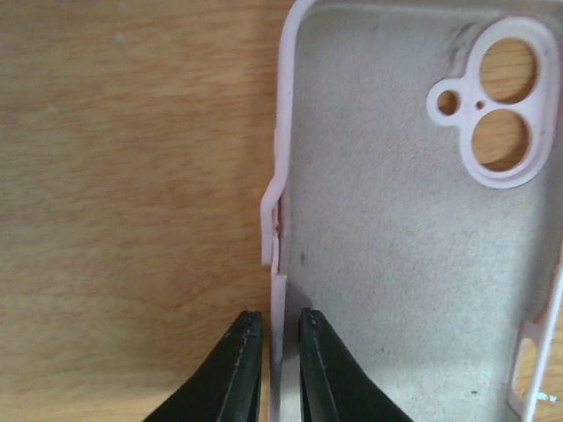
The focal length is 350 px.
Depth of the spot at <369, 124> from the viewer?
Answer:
Roughly 90 millimetres
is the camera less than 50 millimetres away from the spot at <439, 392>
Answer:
No
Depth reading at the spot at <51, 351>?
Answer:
Roughly 97 millimetres
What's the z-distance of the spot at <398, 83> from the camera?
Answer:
Roughly 89 millimetres
